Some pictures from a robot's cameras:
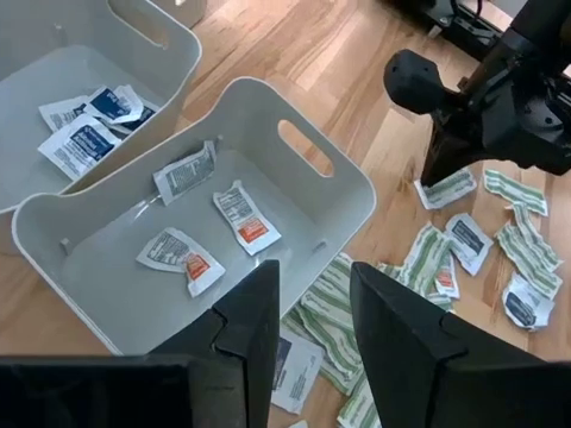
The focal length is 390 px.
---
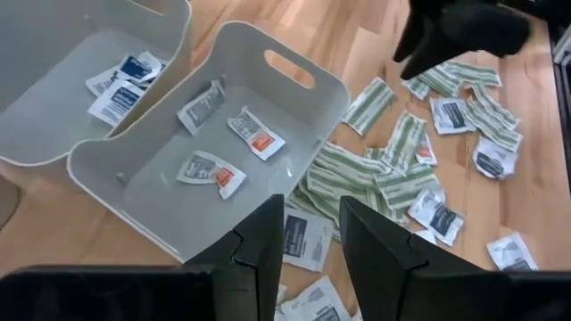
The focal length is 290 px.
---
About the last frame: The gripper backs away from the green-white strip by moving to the left.
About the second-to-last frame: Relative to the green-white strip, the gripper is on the left.
